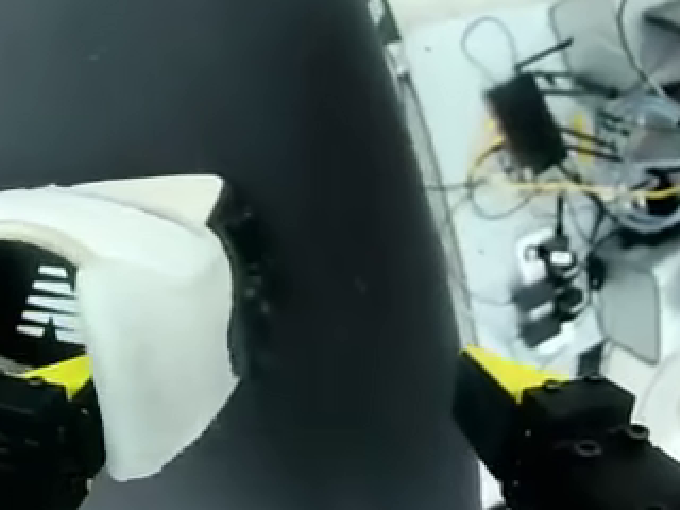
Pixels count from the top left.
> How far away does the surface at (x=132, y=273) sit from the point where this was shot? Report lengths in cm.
around 8.5 centimeters
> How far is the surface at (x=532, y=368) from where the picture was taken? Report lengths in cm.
around 9.4 centimeters
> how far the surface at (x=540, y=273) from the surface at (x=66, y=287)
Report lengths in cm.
around 90.0 centimeters
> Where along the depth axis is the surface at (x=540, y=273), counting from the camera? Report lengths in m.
around 0.877 meters
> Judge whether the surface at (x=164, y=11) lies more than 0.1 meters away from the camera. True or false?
true
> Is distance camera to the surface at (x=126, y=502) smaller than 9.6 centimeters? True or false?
false
